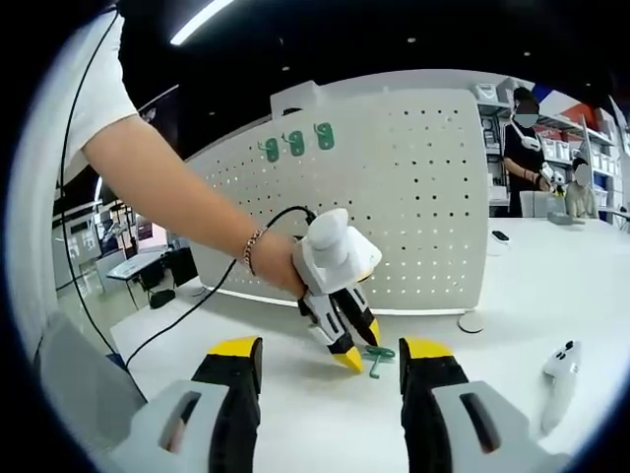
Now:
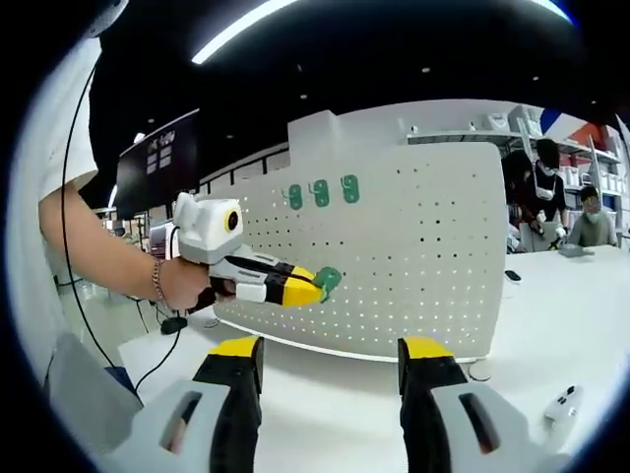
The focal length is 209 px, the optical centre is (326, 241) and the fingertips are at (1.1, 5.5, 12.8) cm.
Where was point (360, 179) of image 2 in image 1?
[334, 127]
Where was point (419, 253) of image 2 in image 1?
[397, 196]
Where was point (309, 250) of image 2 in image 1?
[287, 201]
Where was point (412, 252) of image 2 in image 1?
[390, 195]
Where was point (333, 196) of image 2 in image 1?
[308, 144]
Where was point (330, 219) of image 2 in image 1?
[306, 168]
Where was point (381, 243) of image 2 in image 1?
[357, 188]
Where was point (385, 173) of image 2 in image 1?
[359, 120]
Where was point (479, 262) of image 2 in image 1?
[460, 204]
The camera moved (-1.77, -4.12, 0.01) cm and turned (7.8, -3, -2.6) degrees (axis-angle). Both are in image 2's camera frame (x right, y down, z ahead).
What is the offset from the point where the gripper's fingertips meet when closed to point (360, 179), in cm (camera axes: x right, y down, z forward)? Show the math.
In image 1: (334, 127)
Lens distortion: too large to triangulate
Estimated depth ~ 31.1 cm
Right of the camera ~ 5.3 cm
Down from the camera ~ -9.6 cm
Offset = (right, down, depth) - fingertips = (5.3, -9.6, 31.1) - (1.1, 5.5, 12.8) = (4.2, -15.1, 18.3) cm
Is that point where the fingertips would close? no
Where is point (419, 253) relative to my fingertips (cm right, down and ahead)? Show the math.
In image 1: (397, 196)
Lens distortion: too large to triangulate
Estimated depth ~ 29.1 cm
Right of the camera ~ 14.0 cm
Down from the camera ~ 1.8 cm
Offset = (right, down, depth) - fingertips = (14.0, 1.8, 29.1) - (1.1, 5.5, 12.8) = (12.9, -3.7, 16.3) cm
Is that point where the fingertips would close? no
